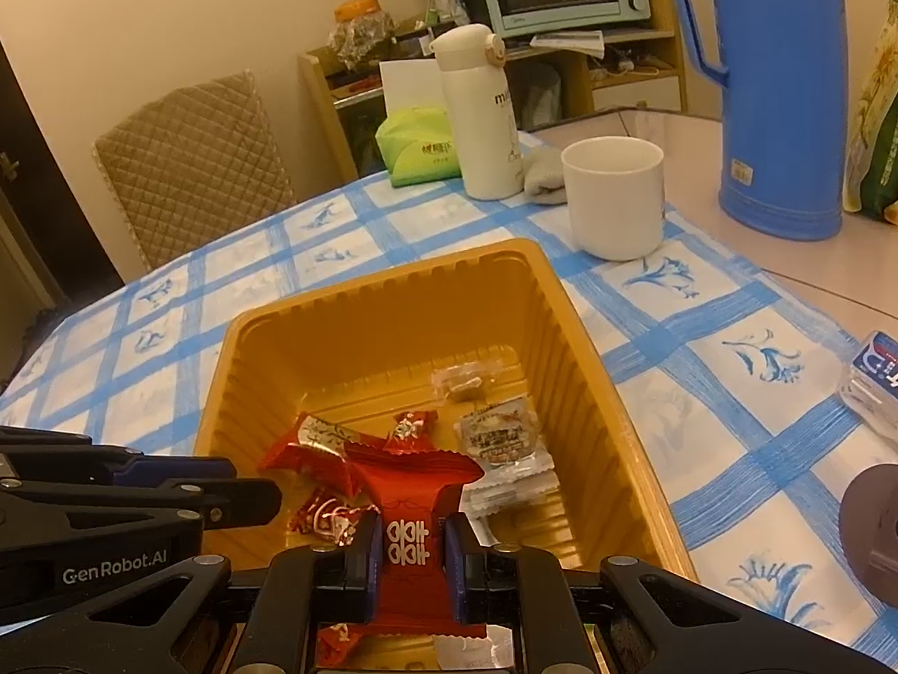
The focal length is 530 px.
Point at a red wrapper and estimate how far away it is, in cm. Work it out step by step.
Location: (314, 444)
Endpoints: (314, 477), (332, 423)
Span in pixels = √((332 - 314)² + (477 - 423)²) = 57 px
Actual span ≈ 3.2 cm
Depth = focal length · actual span / span in pixels = 530 · 3.2 / 57 = 29.8 cm
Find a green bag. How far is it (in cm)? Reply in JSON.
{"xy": [415, 138], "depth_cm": 57.3}
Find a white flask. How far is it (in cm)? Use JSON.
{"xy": [470, 55], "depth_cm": 42.5}
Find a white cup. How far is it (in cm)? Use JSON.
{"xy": [615, 176], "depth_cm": 34.1}
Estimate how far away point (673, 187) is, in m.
0.472
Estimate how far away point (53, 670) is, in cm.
4.9
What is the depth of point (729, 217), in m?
0.412
